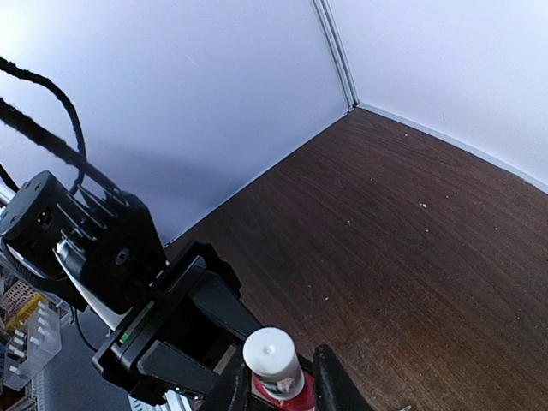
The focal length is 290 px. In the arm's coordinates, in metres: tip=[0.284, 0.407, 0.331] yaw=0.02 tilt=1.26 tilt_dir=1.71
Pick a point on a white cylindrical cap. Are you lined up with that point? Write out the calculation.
White cylindrical cap: pixel (269, 348)
Going straight down, the gripper lands at: (282, 359)
Gap right in the picture: about 0.003 m
Gap up in the picture: about -0.002 m
Picture right, in the arm's axes = (cos(yaw), sin(yaw)) = (cos(0.02), sin(0.02)) = (1.000, 0.020)
Picture up, in the arm's axes = (-sin(yaw), cos(yaw)) = (-0.020, 1.000)
Move = gap right * picture right + gap up * picture up = 0.003 * (1.000, 0.020) + (-0.002) * (-0.020, 1.000) = (0.003, -0.002) m
Goal = tip + move = (0.284, 0.407) + (0.003, -0.002) = (0.287, 0.405) m
Length of the move = sqrt(0.003^2 + (-0.002)^2) = 0.004 m
Lined up (within 0.02 m)? 0.004 < 0.02, so yes
